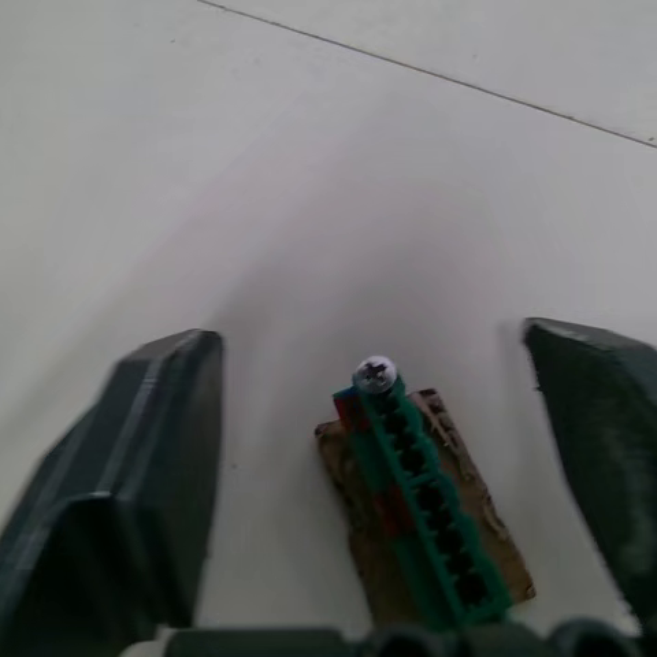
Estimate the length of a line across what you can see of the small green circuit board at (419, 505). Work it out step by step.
Real size ≈ 1.3 cm
Opposite edges: (384, 523), (455, 488)
Apparent size = √((455 - 384)² + (523 - 488)²) = 79 px
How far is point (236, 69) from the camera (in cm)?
16.8
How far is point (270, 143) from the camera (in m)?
0.15
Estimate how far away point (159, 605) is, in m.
0.06
